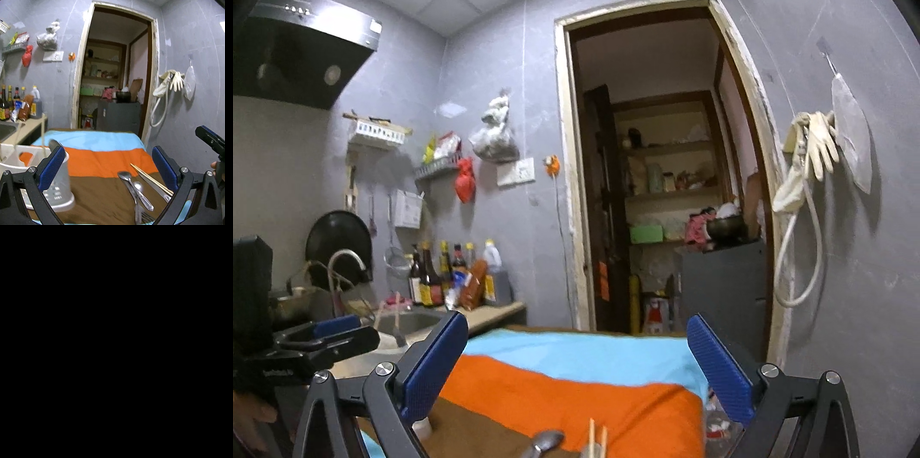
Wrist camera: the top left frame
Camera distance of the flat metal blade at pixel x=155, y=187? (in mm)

Somewhere near 226 millimeters.

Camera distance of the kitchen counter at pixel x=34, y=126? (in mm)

Somewhere near 524 millimeters.

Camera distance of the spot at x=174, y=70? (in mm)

Somewhere near 760 millimeters.

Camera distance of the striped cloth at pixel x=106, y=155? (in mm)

Somewhere near 381 millimeters.

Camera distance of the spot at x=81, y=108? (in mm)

Somewhere near 1892 millimeters.

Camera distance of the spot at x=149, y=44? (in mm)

Somewhere near 976 millimeters.

